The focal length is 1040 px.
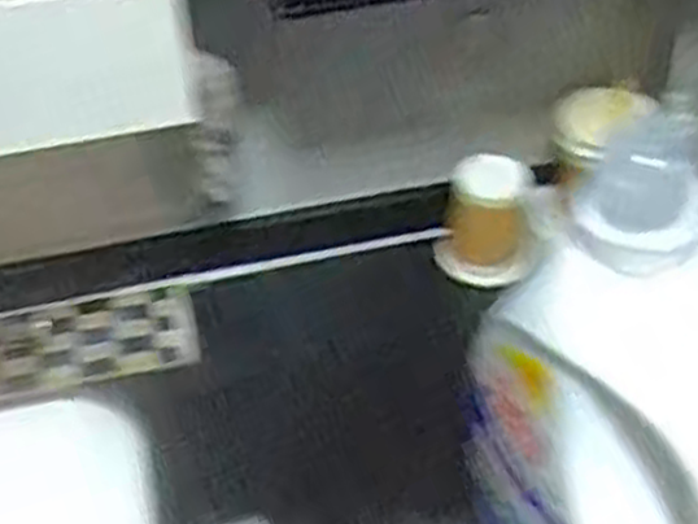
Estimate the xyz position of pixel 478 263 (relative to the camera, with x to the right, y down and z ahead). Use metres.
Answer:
(0.105, 0.002, 0.860)

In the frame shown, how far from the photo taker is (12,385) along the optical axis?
0.83 metres

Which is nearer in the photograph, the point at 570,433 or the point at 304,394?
the point at 570,433

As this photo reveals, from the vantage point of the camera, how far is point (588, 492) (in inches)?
21.73

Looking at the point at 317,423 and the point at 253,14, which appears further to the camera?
the point at 317,423

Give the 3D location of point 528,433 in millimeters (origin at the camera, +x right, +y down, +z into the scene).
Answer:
(99, 95, 582)

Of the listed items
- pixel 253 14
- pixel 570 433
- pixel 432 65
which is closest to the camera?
pixel 570 433

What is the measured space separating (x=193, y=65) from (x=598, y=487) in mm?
347

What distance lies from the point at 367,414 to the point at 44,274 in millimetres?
299

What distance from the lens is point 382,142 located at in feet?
2.83

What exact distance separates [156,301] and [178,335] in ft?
0.16

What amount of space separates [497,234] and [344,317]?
145 mm

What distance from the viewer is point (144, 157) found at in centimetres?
75.4

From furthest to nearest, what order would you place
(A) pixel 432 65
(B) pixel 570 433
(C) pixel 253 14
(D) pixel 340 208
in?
1. (D) pixel 340 208
2. (A) pixel 432 65
3. (C) pixel 253 14
4. (B) pixel 570 433

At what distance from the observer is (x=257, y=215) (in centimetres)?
88.3

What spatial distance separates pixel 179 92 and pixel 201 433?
33.3 centimetres

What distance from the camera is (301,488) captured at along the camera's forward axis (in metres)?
0.85

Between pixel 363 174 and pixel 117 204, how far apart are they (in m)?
0.21

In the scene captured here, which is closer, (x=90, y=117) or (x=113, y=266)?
(x=90, y=117)

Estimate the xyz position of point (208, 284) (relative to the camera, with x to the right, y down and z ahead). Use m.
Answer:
(-0.123, 0.020, 0.903)

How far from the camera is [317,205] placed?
2.928 feet

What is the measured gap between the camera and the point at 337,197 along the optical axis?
0.89 metres

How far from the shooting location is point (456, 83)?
0.84 m
